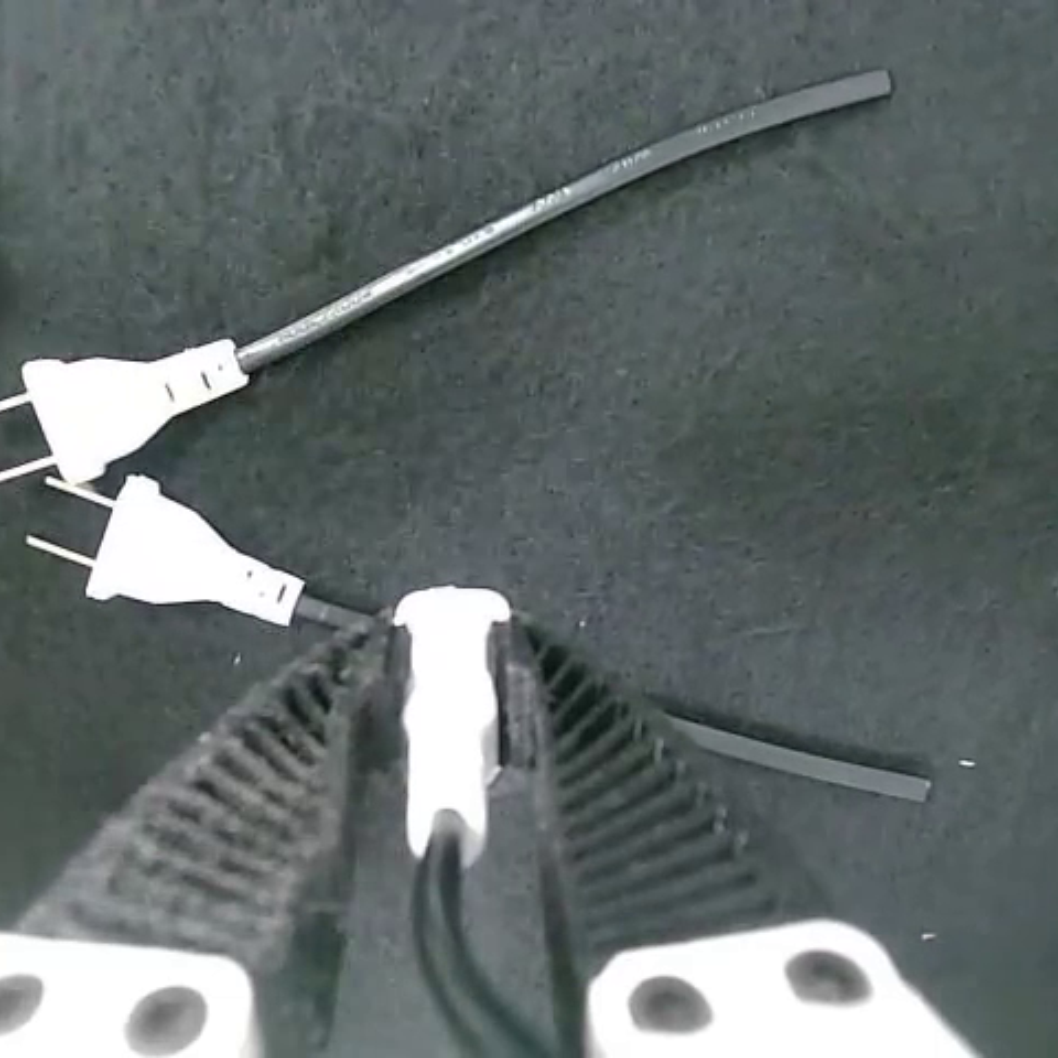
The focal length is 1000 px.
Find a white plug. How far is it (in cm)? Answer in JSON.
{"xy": [100, 408], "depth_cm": 18.8}
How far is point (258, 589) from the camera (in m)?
0.20
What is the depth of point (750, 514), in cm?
19.2
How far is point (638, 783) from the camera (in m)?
0.10
